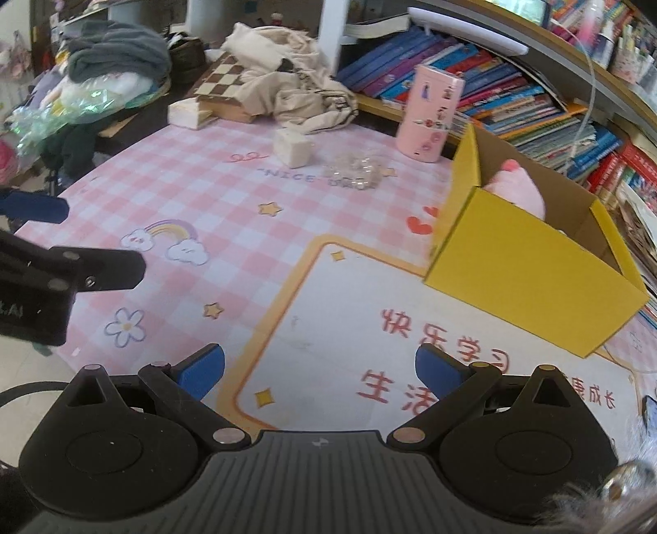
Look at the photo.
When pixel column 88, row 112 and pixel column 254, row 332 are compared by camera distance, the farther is pixel column 88, row 112.
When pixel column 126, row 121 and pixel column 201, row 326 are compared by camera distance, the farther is pixel column 126, row 121.
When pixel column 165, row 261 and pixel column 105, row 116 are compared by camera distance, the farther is pixel column 105, row 116.
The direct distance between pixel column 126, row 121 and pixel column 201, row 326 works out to 0.476 m.
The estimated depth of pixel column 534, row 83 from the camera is 0.404 m.
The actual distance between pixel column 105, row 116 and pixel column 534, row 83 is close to 0.803 m.
